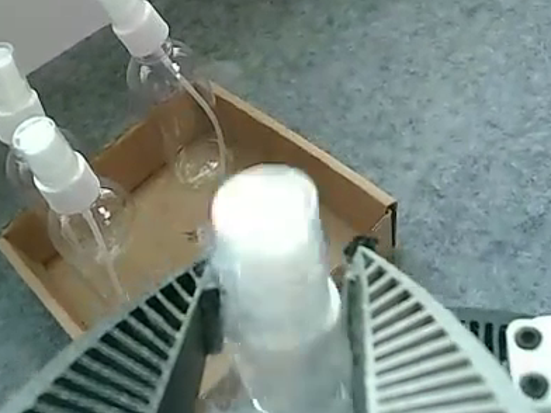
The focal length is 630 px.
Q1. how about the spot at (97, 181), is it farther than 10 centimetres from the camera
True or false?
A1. true

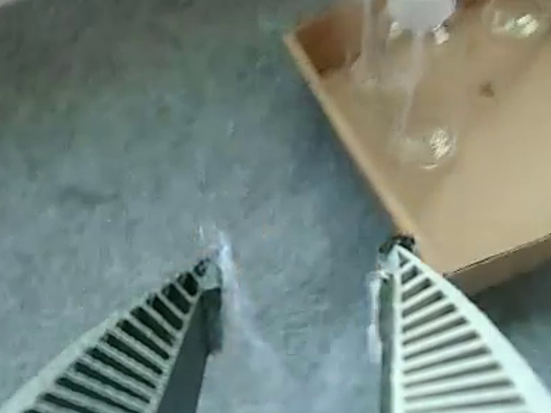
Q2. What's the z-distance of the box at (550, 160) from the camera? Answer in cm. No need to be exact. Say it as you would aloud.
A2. thirty-one centimetres

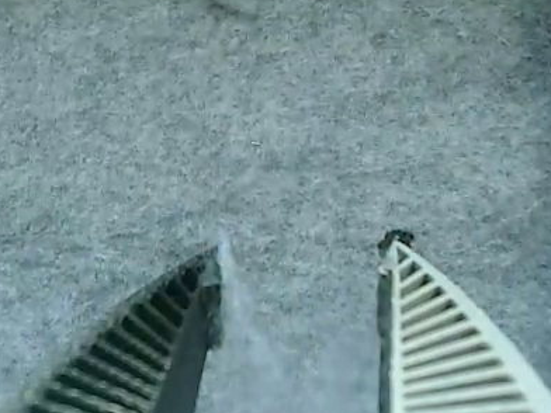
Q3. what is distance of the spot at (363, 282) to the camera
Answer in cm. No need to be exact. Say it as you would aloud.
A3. twenty centimetres

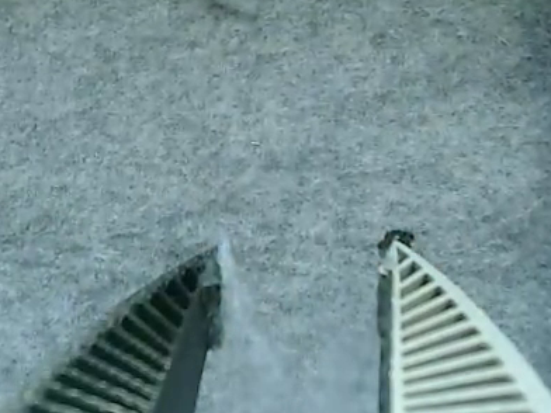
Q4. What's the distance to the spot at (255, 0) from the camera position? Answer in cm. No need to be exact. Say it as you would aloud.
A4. twenty-five centimetres

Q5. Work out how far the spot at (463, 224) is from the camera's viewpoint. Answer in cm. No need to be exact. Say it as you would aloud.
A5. twenty-one centimetres

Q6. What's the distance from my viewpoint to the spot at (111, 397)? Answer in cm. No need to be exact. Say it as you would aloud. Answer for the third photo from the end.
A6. nine centimetres

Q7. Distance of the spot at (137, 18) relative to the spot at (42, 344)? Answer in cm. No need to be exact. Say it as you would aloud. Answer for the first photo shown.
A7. eighteen centimetres

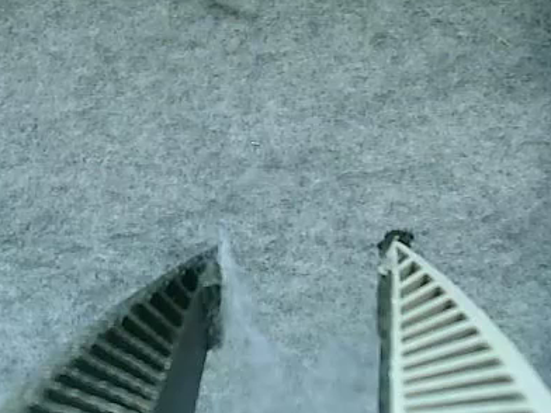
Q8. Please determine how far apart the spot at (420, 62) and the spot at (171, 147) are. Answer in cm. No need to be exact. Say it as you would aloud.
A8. ten centimetres

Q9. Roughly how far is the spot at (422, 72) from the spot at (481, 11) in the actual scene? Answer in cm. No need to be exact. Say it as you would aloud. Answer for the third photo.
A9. three centimetres

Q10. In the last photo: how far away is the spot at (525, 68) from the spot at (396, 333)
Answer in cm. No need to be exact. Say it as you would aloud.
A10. fifteen centimetres

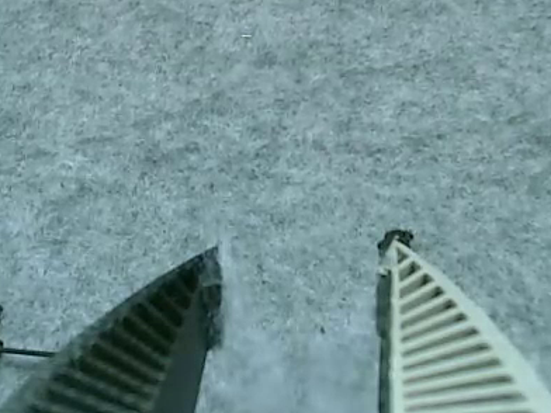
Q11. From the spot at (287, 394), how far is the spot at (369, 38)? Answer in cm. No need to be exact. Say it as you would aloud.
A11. eleven centimetres

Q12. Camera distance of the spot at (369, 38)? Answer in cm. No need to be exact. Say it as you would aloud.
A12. nineteen centimetres

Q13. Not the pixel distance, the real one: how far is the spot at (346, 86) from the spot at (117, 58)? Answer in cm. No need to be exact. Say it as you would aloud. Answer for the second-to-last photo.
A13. nine centimetres

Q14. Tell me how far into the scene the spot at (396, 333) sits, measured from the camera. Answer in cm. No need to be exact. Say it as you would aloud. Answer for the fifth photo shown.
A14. eleven centimetres

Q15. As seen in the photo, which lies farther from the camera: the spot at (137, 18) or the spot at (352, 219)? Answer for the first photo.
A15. the spot at (352, 219)

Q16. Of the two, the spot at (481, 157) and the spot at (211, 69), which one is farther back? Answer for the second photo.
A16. the spot at (211, 69)

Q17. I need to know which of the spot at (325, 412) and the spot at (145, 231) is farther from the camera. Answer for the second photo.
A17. the spot at (145, 231)

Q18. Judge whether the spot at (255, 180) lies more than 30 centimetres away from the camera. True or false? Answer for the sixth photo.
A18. false

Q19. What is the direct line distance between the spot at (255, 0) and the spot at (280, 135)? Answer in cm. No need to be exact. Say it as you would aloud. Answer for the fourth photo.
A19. six centimetres

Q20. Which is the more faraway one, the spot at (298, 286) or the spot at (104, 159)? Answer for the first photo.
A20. the spot at (104, 159)

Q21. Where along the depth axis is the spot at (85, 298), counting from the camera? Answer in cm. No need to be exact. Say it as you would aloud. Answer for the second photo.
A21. thirty-two centimetres

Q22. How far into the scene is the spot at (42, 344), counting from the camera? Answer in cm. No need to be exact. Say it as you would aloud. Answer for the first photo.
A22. thirty-four centimetres

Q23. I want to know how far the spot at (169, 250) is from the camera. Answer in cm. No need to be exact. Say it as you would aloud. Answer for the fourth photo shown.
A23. twenty-one centimetres

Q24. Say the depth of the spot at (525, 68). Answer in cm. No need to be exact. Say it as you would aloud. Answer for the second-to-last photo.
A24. twenty-three centimetres

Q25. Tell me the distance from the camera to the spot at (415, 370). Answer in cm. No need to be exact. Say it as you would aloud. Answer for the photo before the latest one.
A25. ten centimetres

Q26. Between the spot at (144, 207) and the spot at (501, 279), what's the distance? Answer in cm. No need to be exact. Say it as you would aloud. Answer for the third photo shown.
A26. twelve centimetres

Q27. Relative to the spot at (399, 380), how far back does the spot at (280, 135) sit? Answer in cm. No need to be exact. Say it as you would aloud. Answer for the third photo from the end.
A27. thirteen centimetres

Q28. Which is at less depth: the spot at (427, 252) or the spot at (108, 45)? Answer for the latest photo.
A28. the spot at (427, 252)

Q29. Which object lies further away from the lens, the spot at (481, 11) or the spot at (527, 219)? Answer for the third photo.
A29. the spot at (481, 11)

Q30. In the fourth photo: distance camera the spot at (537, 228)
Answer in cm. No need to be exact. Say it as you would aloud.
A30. twenty centimetres

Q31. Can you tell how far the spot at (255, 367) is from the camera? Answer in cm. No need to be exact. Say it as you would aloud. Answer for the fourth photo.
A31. twenty centimetres

